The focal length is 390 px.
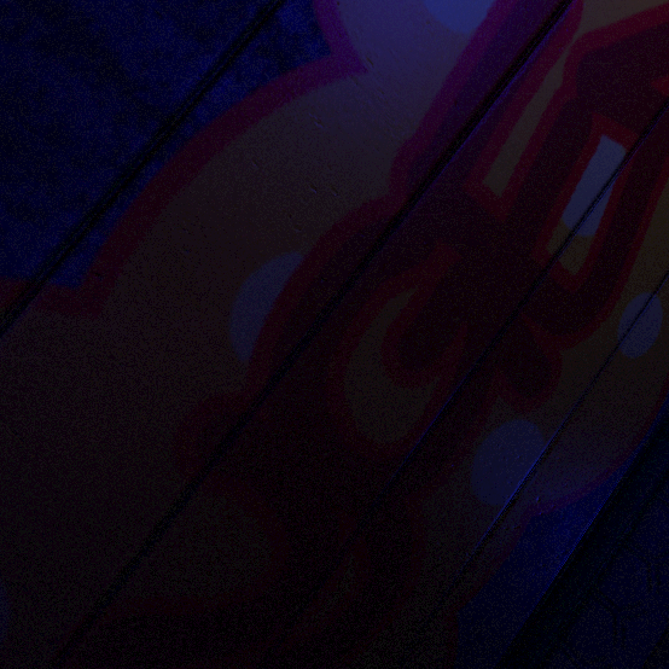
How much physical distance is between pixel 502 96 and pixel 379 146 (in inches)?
27.0

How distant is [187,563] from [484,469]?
1.60 meters

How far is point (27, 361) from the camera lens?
4.50ft

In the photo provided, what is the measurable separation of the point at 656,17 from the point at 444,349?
2103 millimetres

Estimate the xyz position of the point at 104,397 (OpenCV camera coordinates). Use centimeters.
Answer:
(-84, 23, 148)

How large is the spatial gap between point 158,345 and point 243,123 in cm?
88

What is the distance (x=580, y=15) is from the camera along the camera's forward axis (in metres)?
1.72

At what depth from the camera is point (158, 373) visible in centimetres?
152

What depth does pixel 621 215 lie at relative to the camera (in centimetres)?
214

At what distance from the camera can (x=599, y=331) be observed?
232cm

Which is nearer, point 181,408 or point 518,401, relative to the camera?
point 181,408

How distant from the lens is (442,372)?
198cm

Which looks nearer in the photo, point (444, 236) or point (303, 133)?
point (303, 133)

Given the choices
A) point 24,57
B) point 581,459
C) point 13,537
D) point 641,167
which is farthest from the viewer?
point 581,459

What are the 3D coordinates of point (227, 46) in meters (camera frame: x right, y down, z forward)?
(-0.37, -1.00, 1.31)

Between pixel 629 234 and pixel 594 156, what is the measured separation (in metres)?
0.57

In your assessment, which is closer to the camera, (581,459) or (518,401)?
(518,401)

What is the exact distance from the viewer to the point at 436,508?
220 centimetres

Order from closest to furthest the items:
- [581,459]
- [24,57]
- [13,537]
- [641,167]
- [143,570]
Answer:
[24,57] < [13,537] < [143,570] < [641,167] < [581,459]

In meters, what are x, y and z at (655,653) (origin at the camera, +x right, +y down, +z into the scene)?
(1.92, 1.90, 2.31)

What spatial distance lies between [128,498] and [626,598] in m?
3.09

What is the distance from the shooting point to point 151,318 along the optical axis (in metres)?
1.46

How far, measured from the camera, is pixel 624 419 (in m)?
2.62
